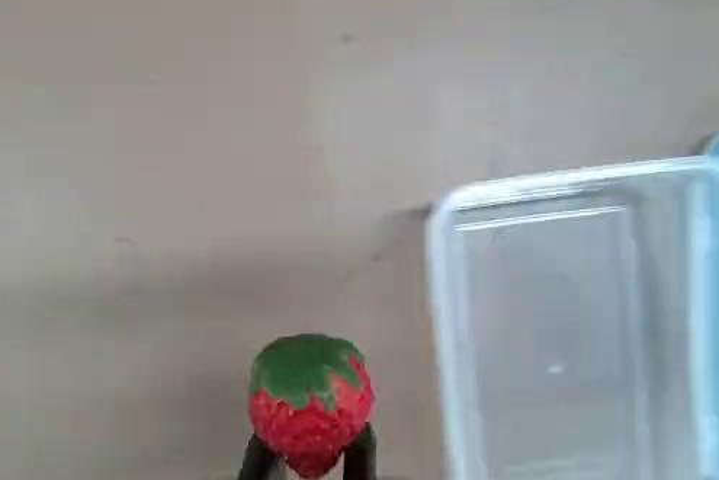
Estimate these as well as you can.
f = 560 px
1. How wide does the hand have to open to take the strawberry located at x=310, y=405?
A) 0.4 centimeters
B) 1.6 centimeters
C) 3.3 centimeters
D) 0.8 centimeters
C
